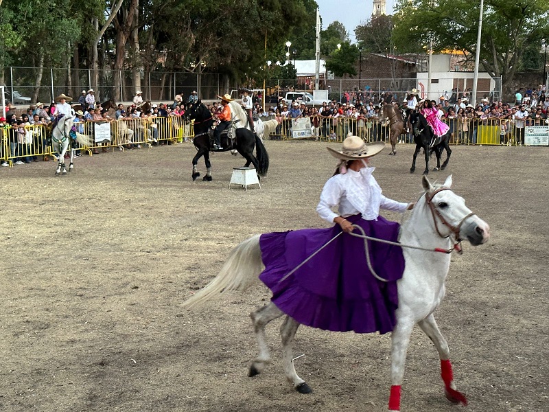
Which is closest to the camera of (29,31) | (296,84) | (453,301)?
(453,301)

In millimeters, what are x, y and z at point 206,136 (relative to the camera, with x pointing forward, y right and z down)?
(16562, -1695, -1730)

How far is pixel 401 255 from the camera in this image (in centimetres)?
455

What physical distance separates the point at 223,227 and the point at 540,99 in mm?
35317

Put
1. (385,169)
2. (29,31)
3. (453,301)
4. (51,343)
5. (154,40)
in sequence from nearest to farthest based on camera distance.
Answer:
(51,343), (453,301), (385,169), (29,31), (154,40)

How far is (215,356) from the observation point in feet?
18.5

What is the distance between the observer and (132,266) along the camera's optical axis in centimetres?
853

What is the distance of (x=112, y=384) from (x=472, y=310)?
12.3 feet

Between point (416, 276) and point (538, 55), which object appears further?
point (538, 55)

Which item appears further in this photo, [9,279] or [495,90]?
[495,90]

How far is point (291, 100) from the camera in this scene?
44.6m

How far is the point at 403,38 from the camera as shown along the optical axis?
58.2 metres

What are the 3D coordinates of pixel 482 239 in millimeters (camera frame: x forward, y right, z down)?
(4215, 1329, 217)

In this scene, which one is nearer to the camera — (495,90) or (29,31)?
(29,31)

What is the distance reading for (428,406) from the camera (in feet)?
15.7

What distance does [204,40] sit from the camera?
42.0 meters

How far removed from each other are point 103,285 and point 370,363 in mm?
3543

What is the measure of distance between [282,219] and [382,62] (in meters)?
61.7

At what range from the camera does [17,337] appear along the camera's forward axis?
6062 mm

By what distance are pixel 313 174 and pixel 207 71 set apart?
31.1 metres

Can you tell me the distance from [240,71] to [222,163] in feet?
91.1

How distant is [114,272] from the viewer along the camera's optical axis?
27.0 ft

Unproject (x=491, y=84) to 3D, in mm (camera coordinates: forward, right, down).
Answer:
(47125, 15500, -8644)
